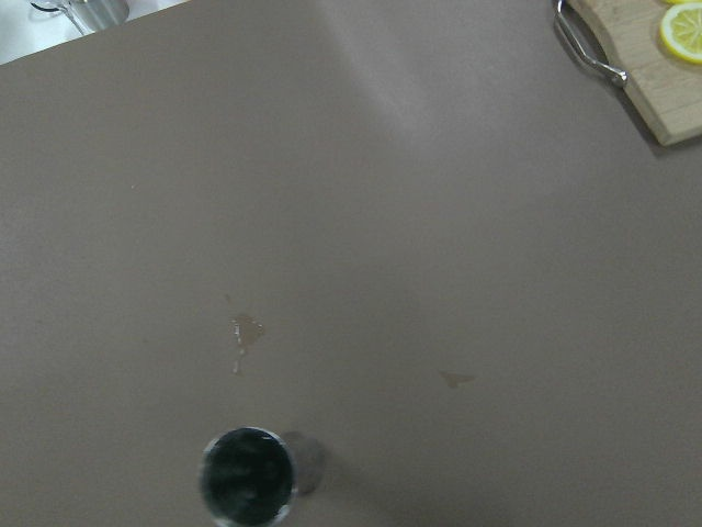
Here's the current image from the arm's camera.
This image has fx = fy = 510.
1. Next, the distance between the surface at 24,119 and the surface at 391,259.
36.6 cm
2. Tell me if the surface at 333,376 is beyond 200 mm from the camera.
yes
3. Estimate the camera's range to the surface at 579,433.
33.3 cm
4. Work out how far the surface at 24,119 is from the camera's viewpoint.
46.9 cm
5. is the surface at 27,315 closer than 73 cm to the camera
yes
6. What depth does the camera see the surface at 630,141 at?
39.8 cm
